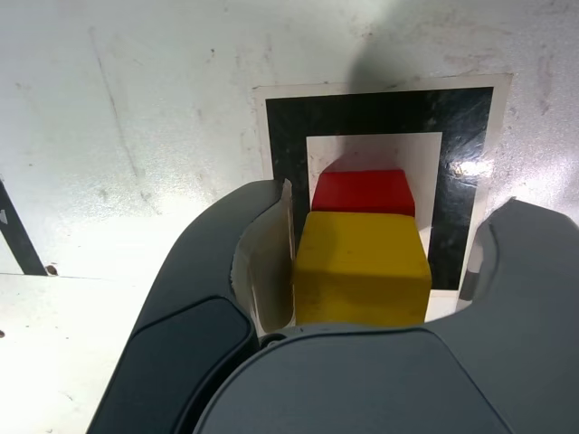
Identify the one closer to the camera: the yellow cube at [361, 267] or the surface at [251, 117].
the yellow cube at [361, 267]

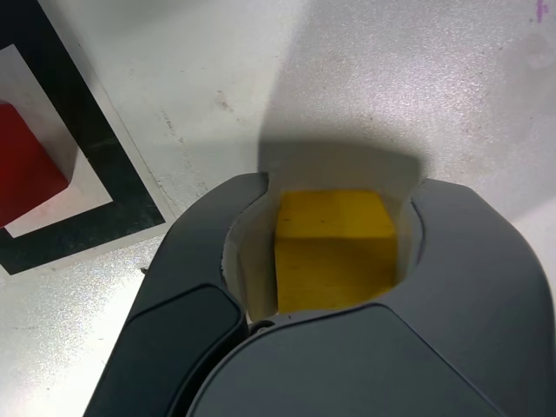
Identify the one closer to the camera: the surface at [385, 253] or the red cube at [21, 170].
the surface at [385, 253]

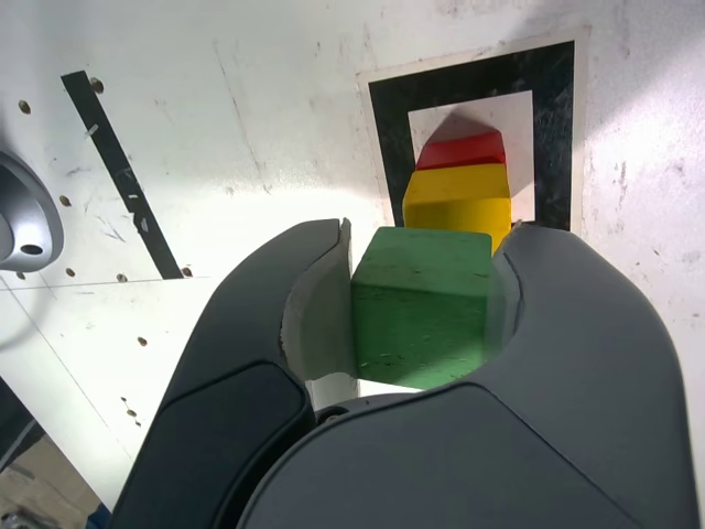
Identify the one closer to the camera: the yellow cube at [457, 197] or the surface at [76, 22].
the yellow cube at [457, 197]

